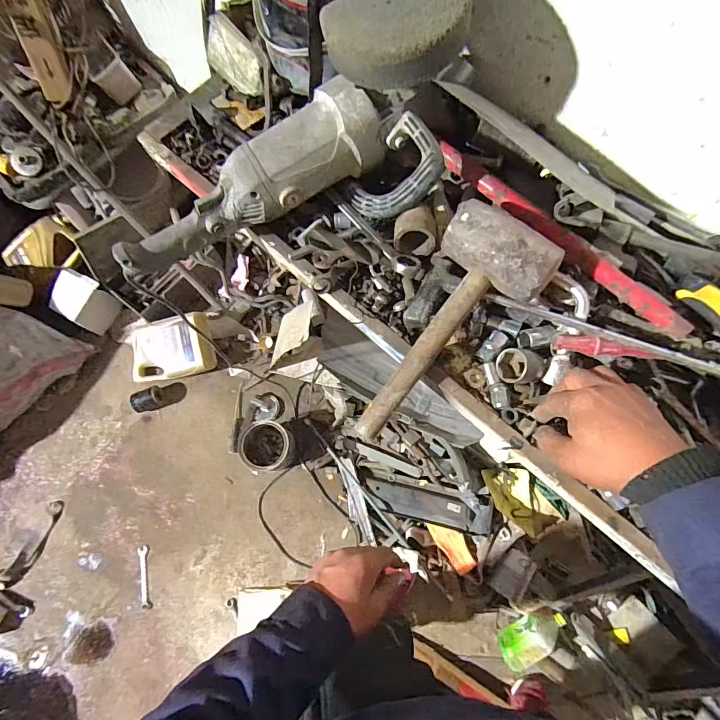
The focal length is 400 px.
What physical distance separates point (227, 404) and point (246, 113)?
3.413ft

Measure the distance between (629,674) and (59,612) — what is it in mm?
1720

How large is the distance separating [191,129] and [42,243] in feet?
4.08

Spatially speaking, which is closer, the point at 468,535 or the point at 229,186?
the point at 229,186

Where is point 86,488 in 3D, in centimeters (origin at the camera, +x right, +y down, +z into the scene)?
(-92.7, 43.5, 136.2)

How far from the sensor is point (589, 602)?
48.09 inches

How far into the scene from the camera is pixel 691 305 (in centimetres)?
43.7

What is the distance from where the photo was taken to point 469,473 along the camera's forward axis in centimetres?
129.0

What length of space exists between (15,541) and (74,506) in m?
0.20

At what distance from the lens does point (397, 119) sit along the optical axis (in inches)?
18.05

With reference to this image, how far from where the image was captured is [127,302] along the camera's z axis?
1.44m

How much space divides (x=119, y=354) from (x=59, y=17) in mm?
987

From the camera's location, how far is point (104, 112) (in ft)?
3.88

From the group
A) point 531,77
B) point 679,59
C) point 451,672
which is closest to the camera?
point 679,59

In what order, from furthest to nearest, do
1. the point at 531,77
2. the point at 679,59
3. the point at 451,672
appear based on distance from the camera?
the point at 451,672, the point at 531,77, the point at 679,59

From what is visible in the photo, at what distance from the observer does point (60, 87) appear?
1.13 metres

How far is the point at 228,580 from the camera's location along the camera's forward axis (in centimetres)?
128.5

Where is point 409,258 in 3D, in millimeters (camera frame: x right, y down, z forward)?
(59, -122, 482)

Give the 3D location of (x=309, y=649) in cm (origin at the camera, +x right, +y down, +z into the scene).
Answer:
(-4.9, 28.3, 39.2)

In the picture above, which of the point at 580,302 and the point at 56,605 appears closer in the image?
the point at 580,302

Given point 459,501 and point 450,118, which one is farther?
point 459,501

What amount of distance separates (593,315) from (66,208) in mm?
1467

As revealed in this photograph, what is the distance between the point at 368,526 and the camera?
1305mm
